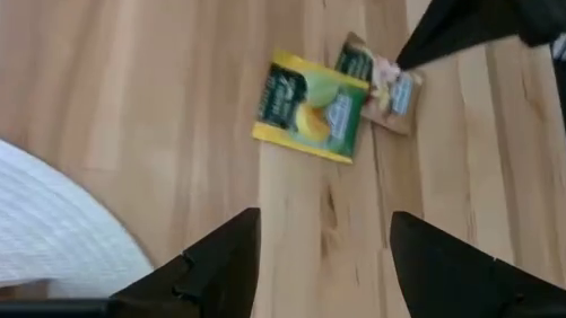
Give me the range from the camera to the green-and-yellow lemon-lime sachet at (310,106). Use cm.
Answer:
about 26.7 cm
I'd like the distance from the camera to the round white plate at (6,219). Use cm.
Answer:
about 20.0 cm
Need depth of the spot at (165,161) from the camera. Use cm.
Answer:
about 23.3 cm
